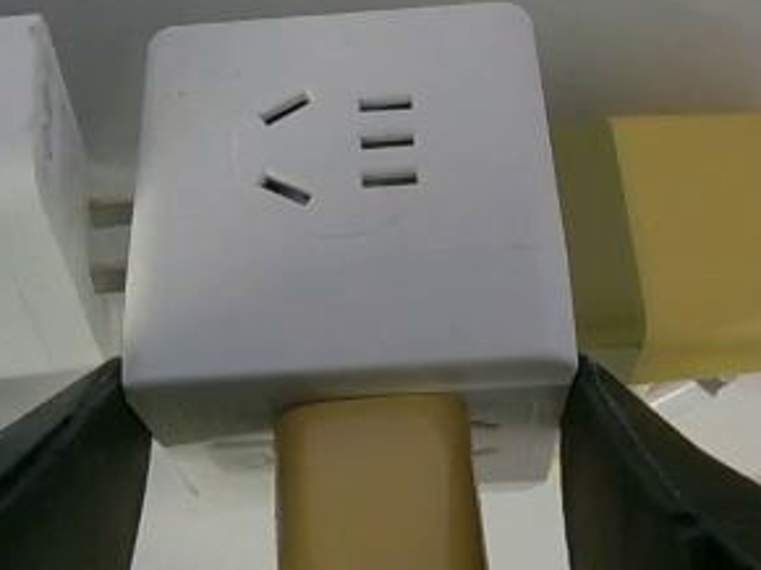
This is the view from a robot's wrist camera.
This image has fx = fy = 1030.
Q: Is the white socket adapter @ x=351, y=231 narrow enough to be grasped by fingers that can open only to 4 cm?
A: no
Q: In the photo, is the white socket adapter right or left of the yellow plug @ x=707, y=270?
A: left
